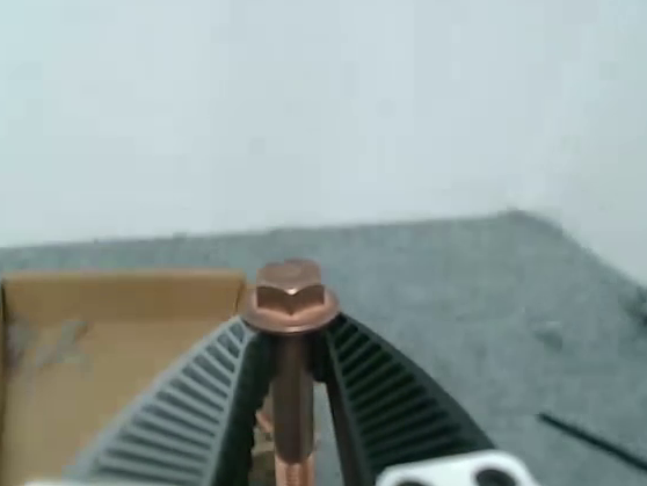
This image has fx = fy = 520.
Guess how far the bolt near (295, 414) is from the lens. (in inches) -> 5.0 in, roughly.
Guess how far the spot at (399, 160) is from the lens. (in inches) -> 23.8 in, roughly.
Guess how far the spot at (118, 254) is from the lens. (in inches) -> 19.3 in, roughly.
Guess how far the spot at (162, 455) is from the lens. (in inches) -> 3.2 in, roughly.
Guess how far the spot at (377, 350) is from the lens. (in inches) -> 4.3 in, roughly.
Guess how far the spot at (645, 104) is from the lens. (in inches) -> 24.1 in, roughly.
